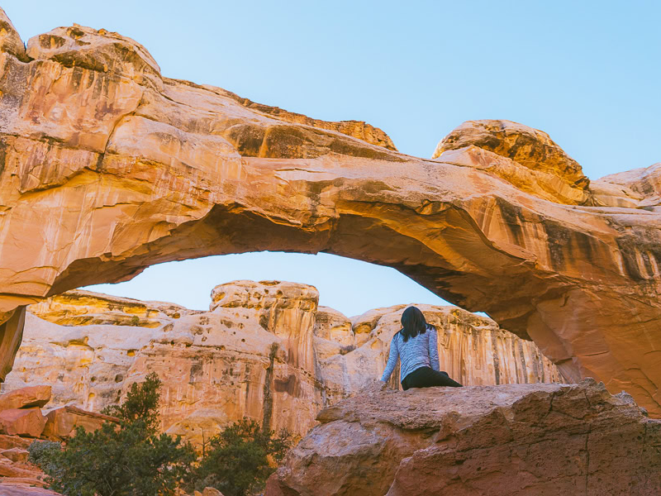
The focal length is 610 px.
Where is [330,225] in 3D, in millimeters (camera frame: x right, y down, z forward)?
(9, -467, 12430)

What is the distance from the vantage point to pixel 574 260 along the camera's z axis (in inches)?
528

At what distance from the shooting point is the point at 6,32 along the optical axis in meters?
11.1

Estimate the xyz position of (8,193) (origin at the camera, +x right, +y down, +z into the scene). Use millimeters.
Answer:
(-5408, -910, 10217)

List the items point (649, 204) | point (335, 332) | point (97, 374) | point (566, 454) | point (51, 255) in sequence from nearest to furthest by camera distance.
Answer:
point (566, 454) < point (51, 255) < point (649, 204) < point (97, 374) < point (335, 332)

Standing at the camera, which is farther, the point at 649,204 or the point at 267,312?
the point at 267,312

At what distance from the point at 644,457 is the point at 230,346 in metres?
19.3

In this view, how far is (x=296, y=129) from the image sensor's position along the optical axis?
43.0ft

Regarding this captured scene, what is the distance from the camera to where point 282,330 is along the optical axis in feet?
84.7

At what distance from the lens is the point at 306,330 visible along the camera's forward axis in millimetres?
26353

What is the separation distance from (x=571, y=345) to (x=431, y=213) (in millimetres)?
4590

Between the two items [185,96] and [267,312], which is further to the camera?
[267,312]

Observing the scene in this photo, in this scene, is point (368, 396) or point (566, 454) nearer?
point (566, 454)

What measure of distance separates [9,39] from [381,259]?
8.62 metres

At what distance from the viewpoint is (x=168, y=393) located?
20702 mm

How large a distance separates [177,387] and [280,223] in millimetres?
11259

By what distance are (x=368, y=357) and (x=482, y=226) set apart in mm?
16508

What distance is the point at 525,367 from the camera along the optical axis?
1177 inches

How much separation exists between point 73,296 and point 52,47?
63.0 ft

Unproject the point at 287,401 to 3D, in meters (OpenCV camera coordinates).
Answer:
(-1.60, 5.67, 22.42)

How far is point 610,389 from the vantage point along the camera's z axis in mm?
13114

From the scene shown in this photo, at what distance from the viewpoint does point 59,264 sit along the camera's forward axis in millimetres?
10147

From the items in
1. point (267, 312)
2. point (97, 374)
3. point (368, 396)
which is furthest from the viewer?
point (267, 312)
